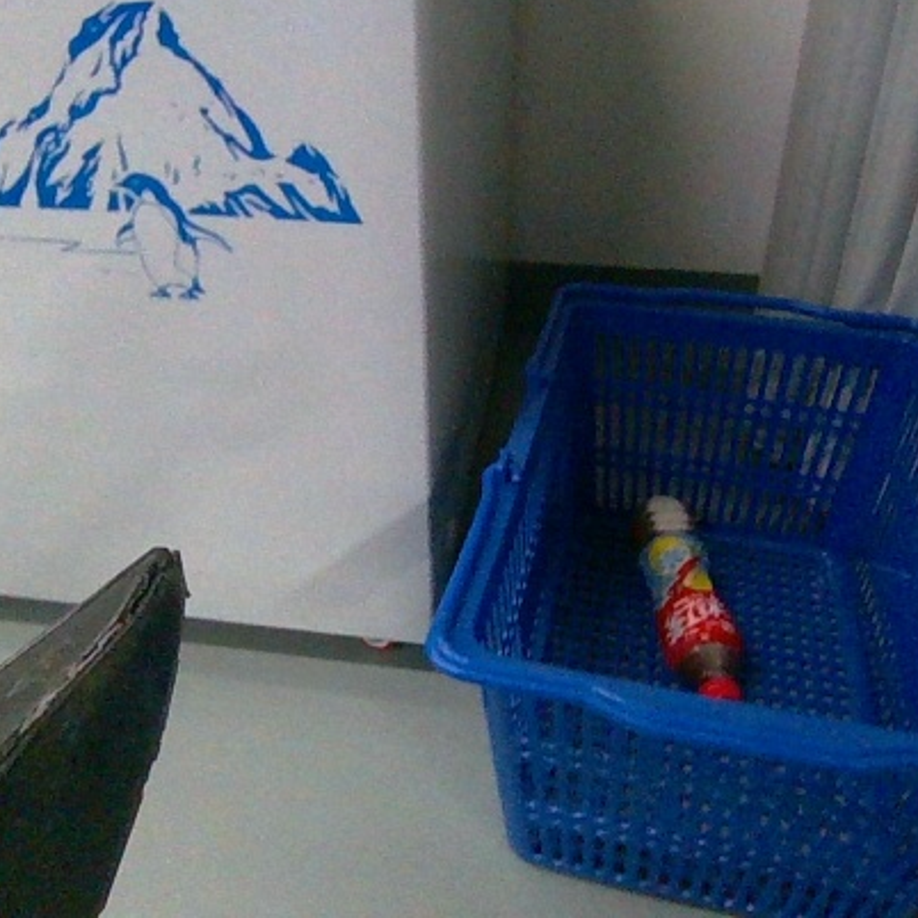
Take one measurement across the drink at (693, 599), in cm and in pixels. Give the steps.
Actual size ≈ 5.3 cm
Edges: (656, 614), (715, 591)
Size in the image = sqrt((715 - 656)^2 + (614 - 591)^2) = 63 px
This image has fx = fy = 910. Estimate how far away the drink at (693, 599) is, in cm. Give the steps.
Distance from the camera = focal length * actual size / size in the image = 910 * 5.3 / 63 = 76.6 cm
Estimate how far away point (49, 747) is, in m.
0.074
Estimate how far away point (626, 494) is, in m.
0.866
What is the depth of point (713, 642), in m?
0.710
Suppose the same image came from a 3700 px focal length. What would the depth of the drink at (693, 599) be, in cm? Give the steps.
Distance from the camera = focal length * actual size / size in the image = 3700 * 5.3 / 63 = 311.3 cm
